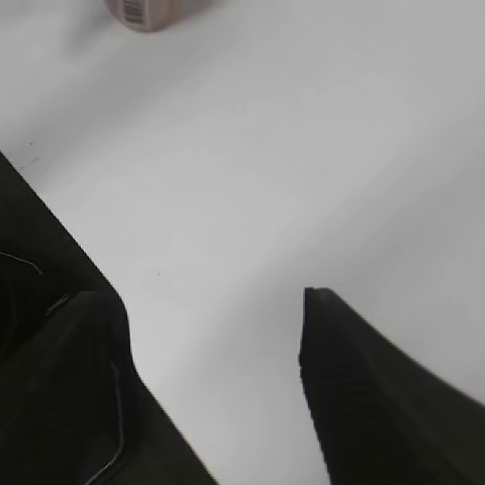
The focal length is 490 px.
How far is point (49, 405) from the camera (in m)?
0.08
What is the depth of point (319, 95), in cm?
43.2
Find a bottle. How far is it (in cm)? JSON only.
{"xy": [142, 15], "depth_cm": 44.0}
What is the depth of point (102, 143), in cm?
41.6
